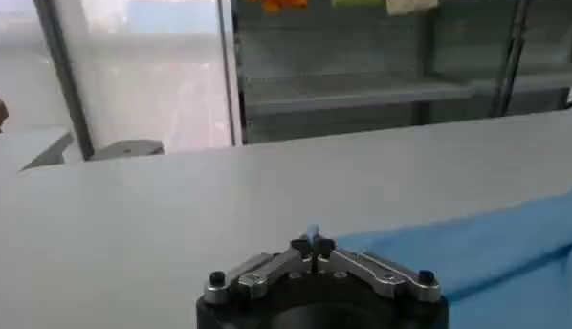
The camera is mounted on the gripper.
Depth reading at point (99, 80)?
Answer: Around 1.46 m
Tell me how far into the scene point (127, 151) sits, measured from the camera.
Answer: Around 1.37 m
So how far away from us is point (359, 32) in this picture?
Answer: Around 1.41 m
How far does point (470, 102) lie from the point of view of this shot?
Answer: Around 1.29 m
